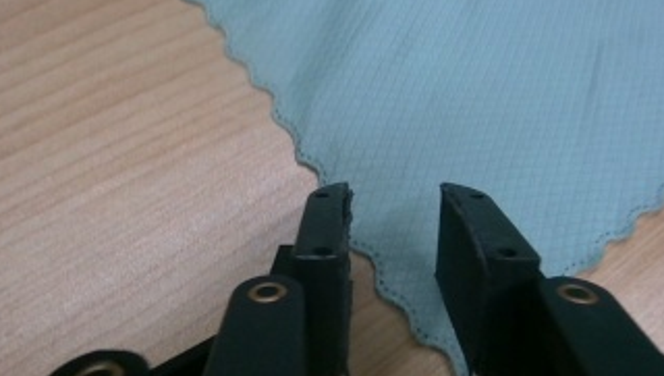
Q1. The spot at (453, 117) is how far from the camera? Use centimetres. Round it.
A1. 13 centimetres.

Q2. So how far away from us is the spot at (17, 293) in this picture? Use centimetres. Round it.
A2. 11 centimetres.

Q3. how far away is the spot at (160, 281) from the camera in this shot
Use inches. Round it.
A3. 4 inches.

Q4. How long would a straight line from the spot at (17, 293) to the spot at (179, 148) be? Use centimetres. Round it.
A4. 5 centimetres.

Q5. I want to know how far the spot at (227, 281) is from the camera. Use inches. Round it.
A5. 4 inches.

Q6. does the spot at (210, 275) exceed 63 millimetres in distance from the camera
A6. Yes.

